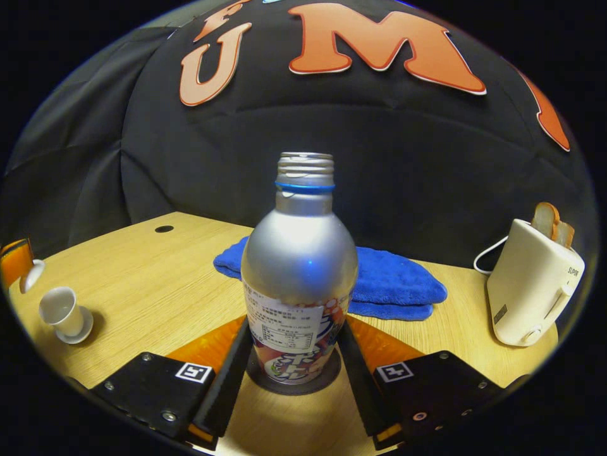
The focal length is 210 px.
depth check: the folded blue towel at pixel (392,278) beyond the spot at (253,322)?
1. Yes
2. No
1.
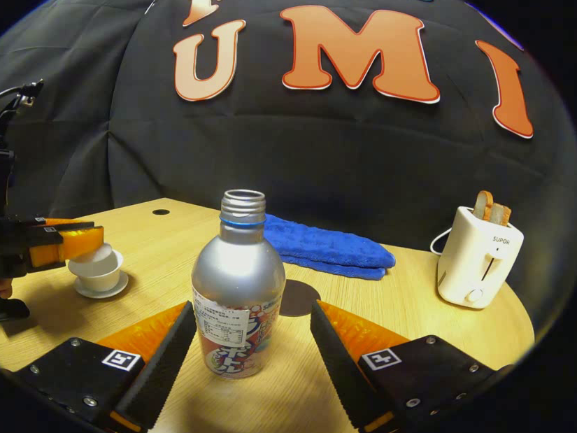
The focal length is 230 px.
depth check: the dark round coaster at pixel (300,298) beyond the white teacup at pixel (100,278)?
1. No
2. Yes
2.
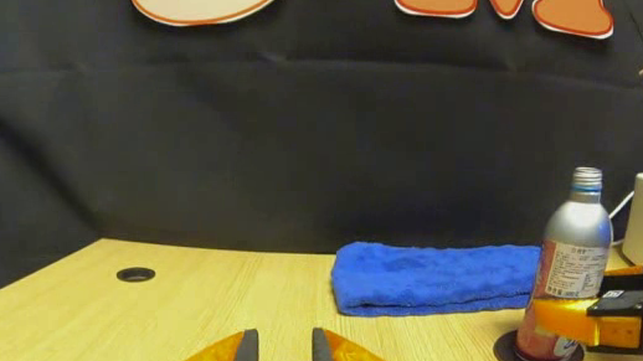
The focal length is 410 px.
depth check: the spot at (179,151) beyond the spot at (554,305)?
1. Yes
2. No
1.
